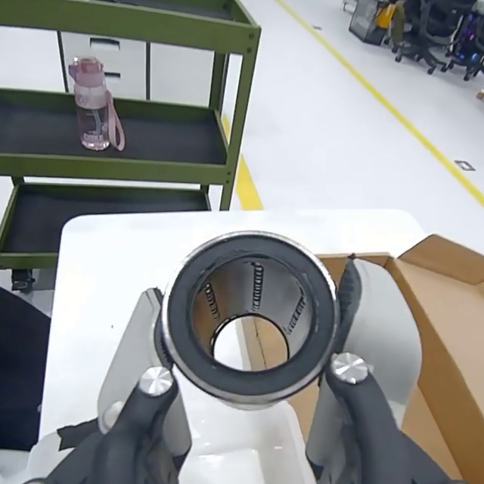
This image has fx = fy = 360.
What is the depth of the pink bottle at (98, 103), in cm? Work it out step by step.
Actual size ≈ 9.0 cm
Edge pixels: (76, 108), (113, 101)
Size in pixels = √((113 - 76)² + (108 - 101)²) = 38 px
Depth = focal length · actual size / size in pixels = 360 · 9.0 / 38 = 85.3 cm
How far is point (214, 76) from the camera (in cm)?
111.0
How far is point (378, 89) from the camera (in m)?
2.97
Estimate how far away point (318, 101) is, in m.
2.54
